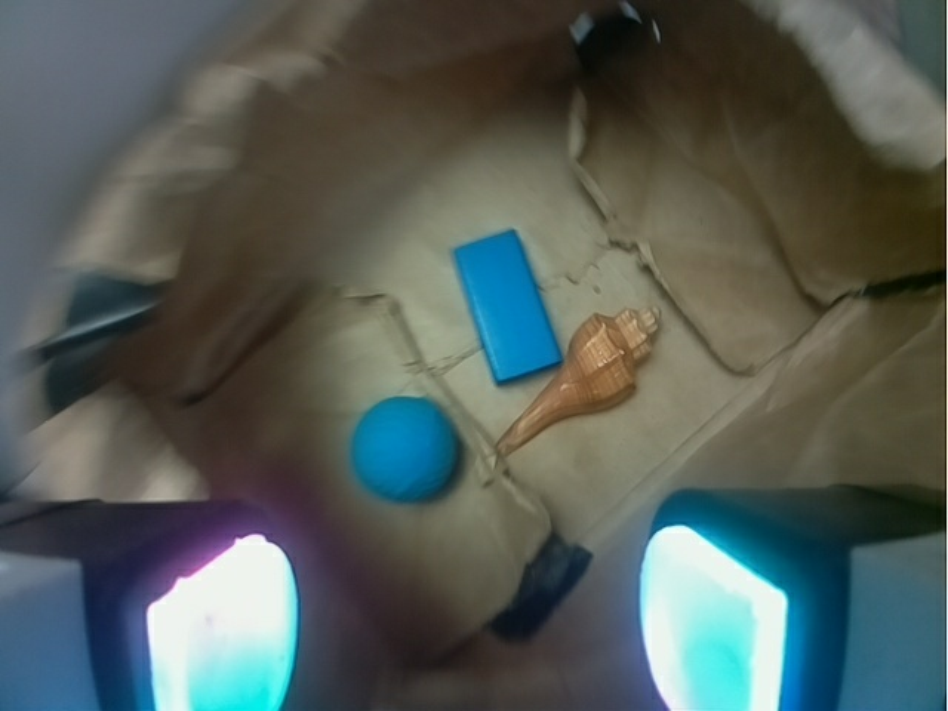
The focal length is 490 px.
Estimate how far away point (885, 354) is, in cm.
14.4
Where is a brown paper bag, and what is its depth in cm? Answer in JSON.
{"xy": [298, 178], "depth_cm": 19.4}
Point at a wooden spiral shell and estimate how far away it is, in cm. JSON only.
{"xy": [585, 375], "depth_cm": 19.2}
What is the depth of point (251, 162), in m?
0.17
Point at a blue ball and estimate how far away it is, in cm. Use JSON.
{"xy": [403, 449], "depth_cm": 18.9}
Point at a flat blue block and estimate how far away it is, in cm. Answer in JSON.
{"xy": [507, 307], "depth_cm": 20.6}
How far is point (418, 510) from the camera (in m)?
0.21
